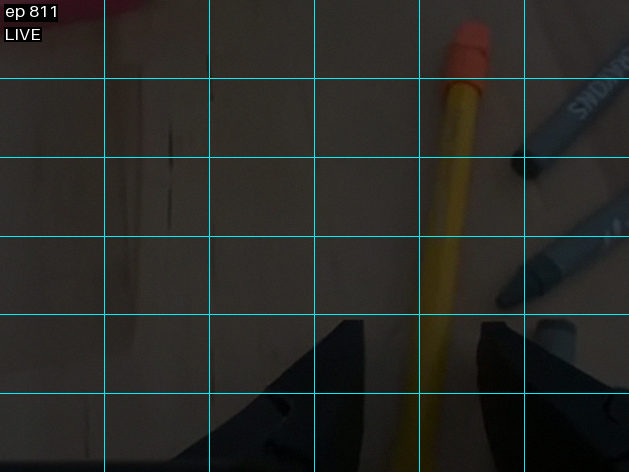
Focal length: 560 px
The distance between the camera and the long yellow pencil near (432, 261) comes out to 0.115 meters.
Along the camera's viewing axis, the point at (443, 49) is 0.147 meters out.
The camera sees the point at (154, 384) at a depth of 0.108 meters.
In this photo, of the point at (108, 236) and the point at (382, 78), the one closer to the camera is the point at (108, 236).
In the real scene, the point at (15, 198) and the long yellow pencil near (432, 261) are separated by 0.089 meters, point to point.
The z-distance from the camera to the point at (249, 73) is 0.142 meters.
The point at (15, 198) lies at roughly 0.126 meters from the camera.
